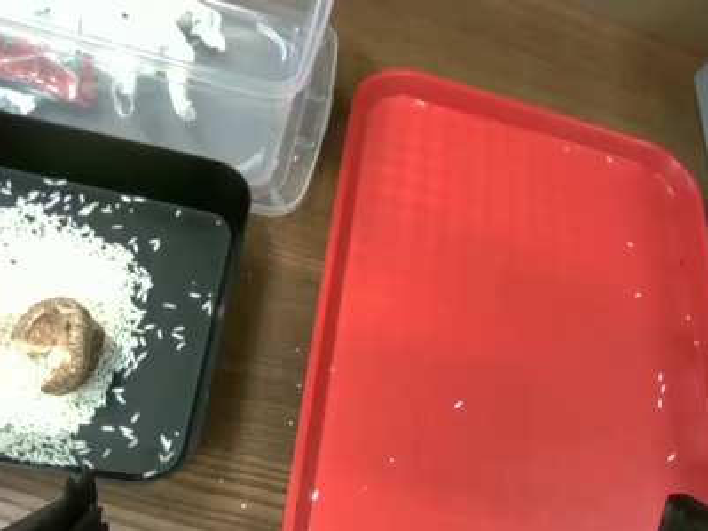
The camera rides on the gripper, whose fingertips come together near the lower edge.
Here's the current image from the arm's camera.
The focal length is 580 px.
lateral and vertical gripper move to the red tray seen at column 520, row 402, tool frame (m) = right by 0.089, down by 0.136
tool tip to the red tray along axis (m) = 0.238
